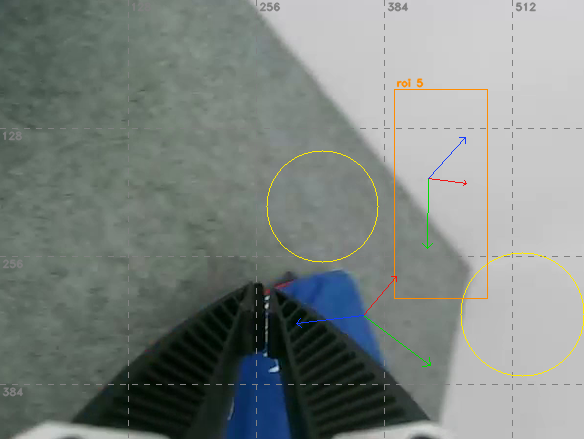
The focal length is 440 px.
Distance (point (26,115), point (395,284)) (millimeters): 425
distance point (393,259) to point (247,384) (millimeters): 287
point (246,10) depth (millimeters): 497
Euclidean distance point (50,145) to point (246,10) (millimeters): 278
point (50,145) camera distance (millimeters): 326
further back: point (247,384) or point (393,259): point (393,259)
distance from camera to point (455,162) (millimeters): 576
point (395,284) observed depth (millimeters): 553
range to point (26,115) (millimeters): 320
